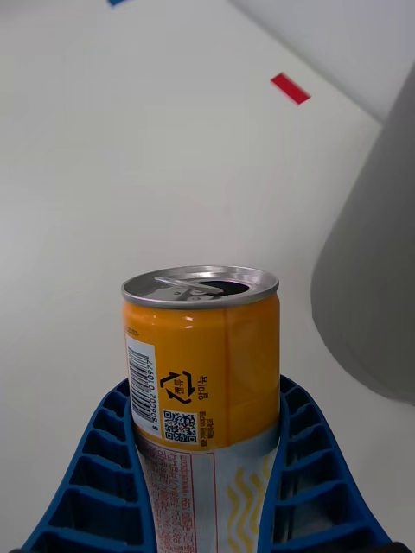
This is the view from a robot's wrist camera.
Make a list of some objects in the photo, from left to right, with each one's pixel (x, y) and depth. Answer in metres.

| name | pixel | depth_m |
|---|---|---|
| red tape piece | [281, 81] | 0.367 |
| gray cylindrical container | [363, 283] | 0.282 |

